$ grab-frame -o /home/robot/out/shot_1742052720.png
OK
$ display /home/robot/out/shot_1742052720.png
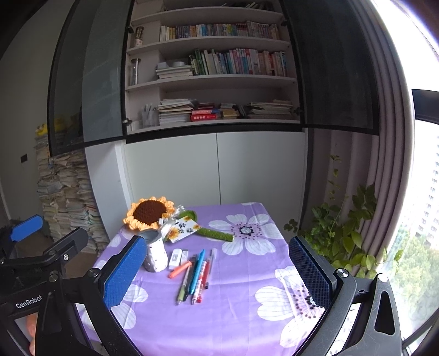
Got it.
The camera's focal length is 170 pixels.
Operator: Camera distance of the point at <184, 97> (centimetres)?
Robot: 103.9cm
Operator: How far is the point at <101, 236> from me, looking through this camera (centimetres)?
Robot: 100.3cm
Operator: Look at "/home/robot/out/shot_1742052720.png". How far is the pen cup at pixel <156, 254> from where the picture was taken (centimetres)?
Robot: 36.6cm
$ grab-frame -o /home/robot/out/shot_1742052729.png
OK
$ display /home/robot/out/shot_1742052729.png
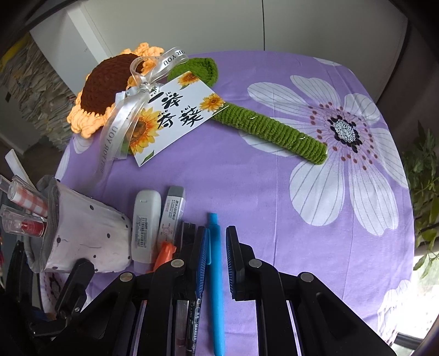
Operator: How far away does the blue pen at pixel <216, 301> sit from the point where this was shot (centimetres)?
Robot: 11.4cm
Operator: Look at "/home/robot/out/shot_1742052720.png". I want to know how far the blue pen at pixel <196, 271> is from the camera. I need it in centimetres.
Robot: 36.9cm
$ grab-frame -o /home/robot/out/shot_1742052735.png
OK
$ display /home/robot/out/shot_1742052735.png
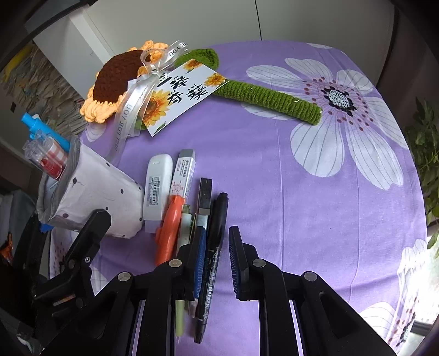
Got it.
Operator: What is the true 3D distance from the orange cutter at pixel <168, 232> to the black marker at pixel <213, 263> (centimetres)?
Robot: 4.3cm
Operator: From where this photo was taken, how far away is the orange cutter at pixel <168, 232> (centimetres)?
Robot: 13.0cm
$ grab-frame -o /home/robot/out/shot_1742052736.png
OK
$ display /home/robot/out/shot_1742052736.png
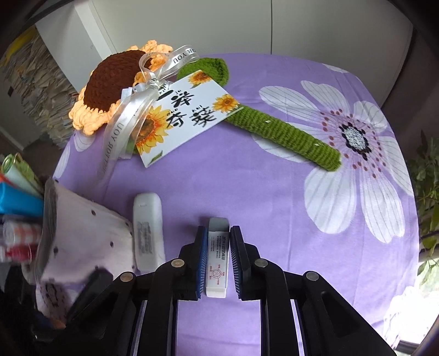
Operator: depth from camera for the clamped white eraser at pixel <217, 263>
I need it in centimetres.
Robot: 11.3cm
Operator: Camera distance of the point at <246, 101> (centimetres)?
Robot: 18.9cm
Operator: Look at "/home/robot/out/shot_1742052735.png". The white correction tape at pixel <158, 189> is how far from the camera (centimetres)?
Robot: 14.7cm
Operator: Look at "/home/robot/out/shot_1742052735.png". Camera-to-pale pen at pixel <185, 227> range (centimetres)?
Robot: 13.4cm
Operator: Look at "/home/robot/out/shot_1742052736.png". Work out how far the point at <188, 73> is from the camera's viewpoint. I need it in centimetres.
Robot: 18.3cm
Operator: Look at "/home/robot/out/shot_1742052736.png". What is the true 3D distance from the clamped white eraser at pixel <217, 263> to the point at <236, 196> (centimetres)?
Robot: 5.9cm
